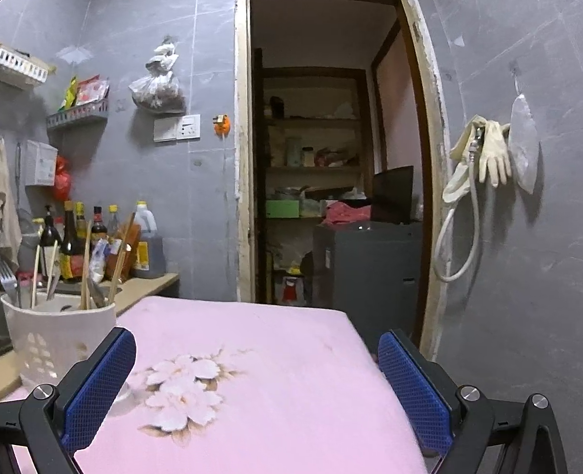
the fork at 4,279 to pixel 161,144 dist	30 inches.
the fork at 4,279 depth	10 inches.
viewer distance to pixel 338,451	9 inches.
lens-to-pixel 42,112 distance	28 inches.
